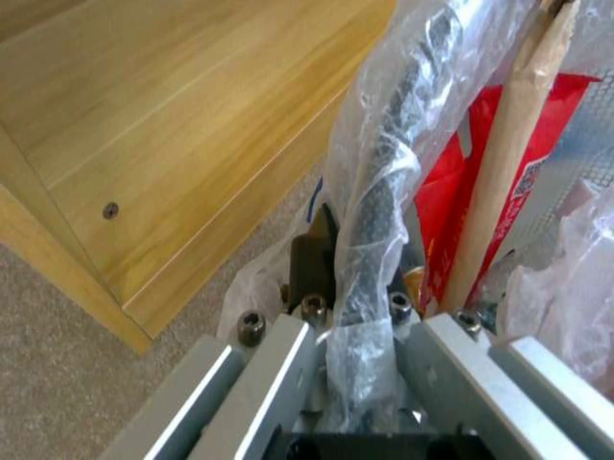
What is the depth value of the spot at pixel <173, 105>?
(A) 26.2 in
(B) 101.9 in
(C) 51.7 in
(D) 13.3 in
D
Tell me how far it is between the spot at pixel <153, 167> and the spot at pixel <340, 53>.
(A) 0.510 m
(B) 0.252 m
B
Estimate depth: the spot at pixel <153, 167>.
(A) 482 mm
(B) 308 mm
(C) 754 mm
B
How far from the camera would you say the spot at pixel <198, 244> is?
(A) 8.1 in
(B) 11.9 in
B
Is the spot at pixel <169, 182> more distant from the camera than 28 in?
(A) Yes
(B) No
B
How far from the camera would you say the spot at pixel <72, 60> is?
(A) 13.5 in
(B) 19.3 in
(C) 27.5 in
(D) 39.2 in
A
